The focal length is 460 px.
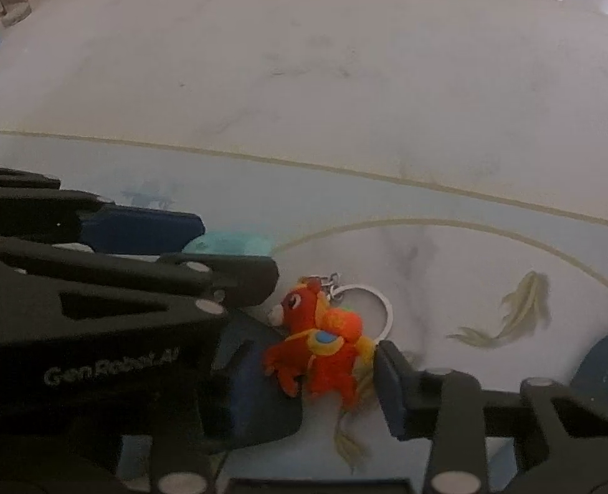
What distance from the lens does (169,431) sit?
0.07 metres

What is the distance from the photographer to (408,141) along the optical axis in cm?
24.8

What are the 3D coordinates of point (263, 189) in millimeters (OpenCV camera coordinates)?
(-21, -30, 236)

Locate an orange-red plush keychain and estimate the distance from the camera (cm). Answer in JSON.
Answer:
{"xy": [319, 354], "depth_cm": 15.9}

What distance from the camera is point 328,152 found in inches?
9.76

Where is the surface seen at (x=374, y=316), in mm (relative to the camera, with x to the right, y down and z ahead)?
(28, 28, 185)

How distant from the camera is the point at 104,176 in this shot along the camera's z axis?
10.23 inches

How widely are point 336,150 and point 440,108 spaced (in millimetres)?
74

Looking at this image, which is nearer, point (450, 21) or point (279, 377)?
point (279, 377)

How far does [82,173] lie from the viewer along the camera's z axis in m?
0.27

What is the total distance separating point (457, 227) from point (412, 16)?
0.745 ft

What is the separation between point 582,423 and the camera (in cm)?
7.2

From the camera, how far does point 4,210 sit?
0.425 ft

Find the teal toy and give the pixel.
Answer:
(232,243)

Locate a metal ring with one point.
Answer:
[372, 304]

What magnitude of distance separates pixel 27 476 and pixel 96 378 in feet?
0.10

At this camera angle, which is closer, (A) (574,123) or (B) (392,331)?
(B) (392,331)

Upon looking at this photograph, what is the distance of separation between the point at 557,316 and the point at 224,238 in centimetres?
14.3

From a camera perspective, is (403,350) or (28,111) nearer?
(403,350)

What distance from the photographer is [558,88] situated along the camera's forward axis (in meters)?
0.27
